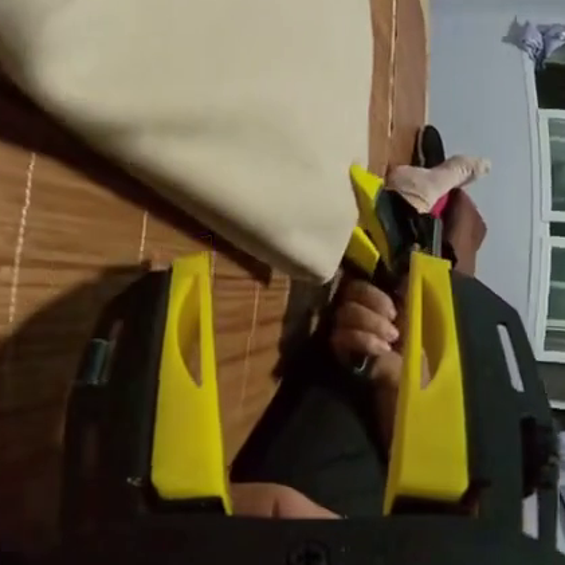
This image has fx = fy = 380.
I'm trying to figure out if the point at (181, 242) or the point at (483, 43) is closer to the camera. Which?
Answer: point at (181, 242)
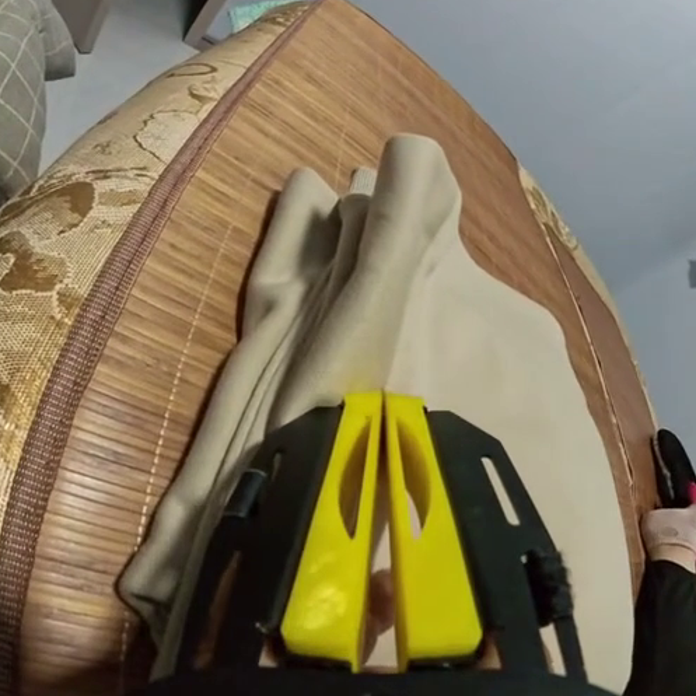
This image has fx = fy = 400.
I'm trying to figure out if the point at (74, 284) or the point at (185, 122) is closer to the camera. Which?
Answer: point at (74, 284)
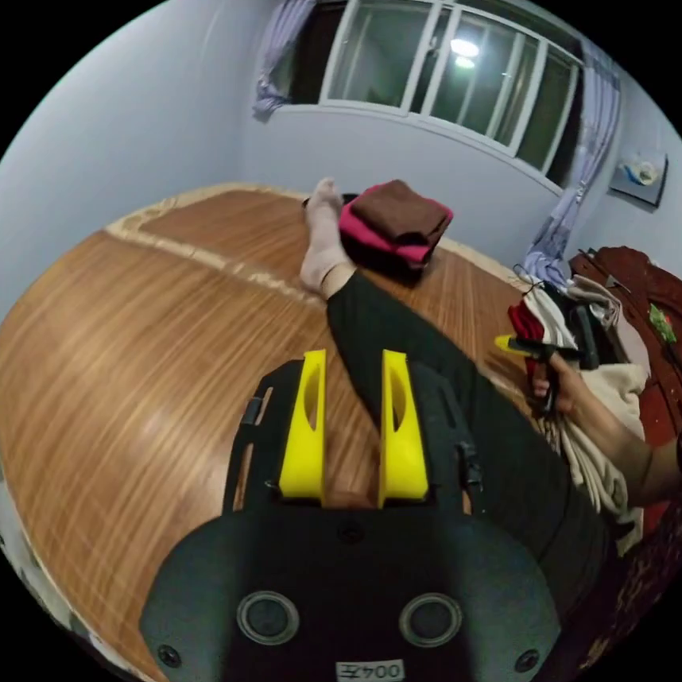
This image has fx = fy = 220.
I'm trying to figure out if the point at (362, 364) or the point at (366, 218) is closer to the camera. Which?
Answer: point at (362, 364)
